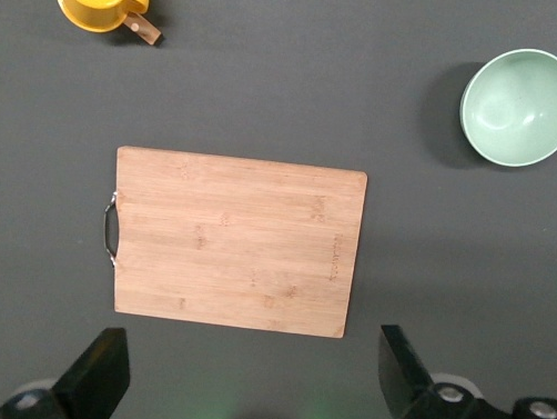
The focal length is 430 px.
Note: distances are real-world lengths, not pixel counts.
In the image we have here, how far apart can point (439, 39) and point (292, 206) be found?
28.1 centimetres

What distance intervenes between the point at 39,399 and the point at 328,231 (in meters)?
0.487

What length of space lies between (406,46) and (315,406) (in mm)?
526

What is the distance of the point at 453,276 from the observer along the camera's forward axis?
0.597 meters

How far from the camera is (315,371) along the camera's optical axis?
64.2cm

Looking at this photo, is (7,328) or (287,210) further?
(7,328)

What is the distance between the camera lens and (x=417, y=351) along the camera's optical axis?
627mm

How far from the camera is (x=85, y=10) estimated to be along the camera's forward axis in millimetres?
444

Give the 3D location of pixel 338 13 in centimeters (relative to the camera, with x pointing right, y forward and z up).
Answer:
(7.5, 52.3, 24.3)

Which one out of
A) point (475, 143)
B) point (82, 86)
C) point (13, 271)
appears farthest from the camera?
point (13, 271)

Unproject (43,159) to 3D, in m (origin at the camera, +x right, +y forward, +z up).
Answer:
(-0.320, 0.583, 0.068)

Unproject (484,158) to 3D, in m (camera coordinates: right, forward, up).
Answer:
(0.270, 0.557, 0.067)

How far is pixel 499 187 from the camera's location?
0.565 meters

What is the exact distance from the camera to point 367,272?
0.602 m

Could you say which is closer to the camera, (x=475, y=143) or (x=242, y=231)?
(x=475, y=143)

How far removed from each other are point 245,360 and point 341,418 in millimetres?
171

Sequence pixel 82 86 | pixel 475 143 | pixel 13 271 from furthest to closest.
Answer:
pixel 13 271
pixel 82 86
pixel 475 143

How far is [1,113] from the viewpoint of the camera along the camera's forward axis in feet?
1.872

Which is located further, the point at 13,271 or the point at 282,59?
the point at 13,271

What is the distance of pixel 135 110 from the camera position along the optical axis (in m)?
0.562

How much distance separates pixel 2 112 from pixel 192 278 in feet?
1.110

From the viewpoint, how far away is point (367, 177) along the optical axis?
1.869 ft

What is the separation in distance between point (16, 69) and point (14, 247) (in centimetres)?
24.7
